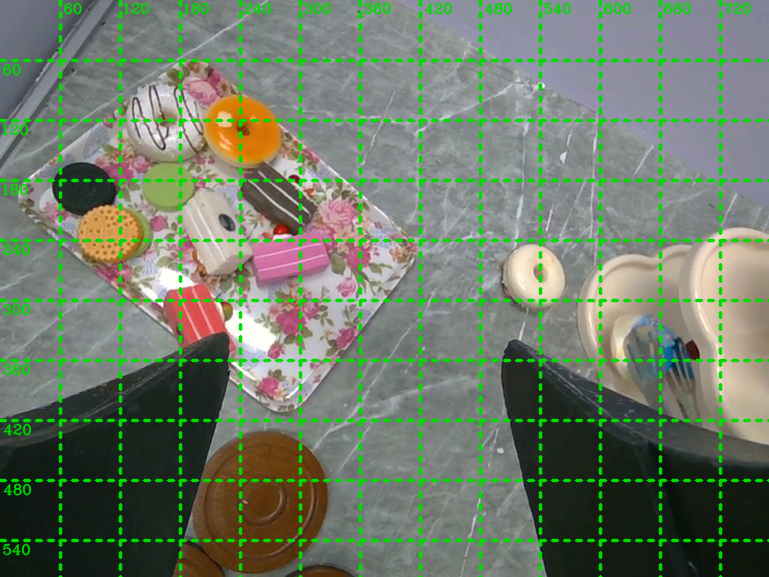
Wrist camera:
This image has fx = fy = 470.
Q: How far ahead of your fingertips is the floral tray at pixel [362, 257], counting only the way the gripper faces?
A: 24.2 centimetres
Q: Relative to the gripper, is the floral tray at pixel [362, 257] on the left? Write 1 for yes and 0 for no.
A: 1
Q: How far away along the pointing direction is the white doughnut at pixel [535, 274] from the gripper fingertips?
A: 25.5 centimetres
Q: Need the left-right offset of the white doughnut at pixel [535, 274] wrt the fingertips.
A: right 16.5 centimetres
